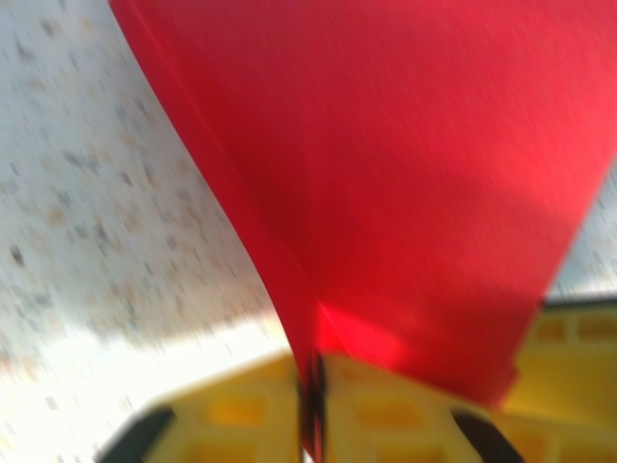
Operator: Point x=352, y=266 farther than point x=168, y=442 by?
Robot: around 4.1 cm
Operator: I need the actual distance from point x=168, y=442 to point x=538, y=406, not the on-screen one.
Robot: around 9.7 cm
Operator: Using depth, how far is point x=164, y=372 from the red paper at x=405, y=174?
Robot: around 8.4 cm
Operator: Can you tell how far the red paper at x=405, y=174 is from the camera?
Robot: around 8.4 cm
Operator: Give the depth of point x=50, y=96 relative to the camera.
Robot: around 7.8 cm
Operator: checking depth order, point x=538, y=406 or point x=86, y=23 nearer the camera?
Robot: point x=86, y=23
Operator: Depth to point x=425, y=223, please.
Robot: around 8.7 cm
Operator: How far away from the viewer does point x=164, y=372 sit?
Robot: around 10.4 cm
